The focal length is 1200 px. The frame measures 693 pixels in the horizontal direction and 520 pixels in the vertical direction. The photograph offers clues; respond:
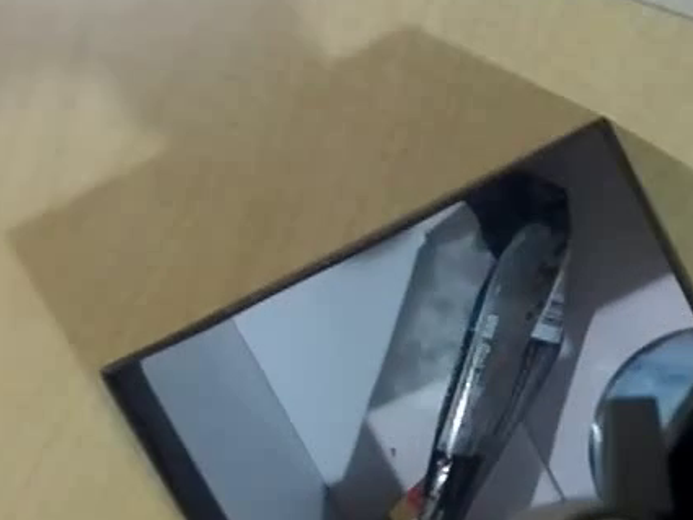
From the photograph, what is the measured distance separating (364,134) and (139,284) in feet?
0.316

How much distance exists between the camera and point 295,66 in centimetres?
42.7

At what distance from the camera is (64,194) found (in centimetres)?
45.0

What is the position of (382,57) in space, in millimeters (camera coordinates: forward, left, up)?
(420, -13, 68)

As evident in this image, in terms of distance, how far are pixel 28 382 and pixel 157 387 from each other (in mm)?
124

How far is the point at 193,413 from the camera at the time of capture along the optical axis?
14.52 inches

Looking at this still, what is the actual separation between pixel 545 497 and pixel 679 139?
0.450 ft

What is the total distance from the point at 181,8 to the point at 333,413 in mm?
146

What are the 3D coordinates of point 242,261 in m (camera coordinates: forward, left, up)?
(0.440, 0.035, -0.001)

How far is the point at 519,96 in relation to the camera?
41.2 cm

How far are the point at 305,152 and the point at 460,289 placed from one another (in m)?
0.071

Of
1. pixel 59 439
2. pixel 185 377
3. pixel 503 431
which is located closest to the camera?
pixel 185 377

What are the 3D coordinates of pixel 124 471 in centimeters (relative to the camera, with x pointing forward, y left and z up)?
(46.0, 7.8, -7.8)

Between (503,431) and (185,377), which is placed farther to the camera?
(503,431)

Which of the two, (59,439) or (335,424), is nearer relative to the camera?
(335,424)

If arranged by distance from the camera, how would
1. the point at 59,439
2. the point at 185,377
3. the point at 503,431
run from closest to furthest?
the point at 185,377 < the point at 503,431 < the point at 59,439

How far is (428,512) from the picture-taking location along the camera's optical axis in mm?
423

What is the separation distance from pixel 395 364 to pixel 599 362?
72 millimetres

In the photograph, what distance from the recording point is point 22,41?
17.53 inches

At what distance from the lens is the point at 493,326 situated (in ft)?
1.255

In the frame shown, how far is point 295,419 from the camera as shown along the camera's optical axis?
43.6cm

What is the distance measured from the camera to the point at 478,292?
0.384 m

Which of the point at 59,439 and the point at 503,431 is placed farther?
the point at 59,439
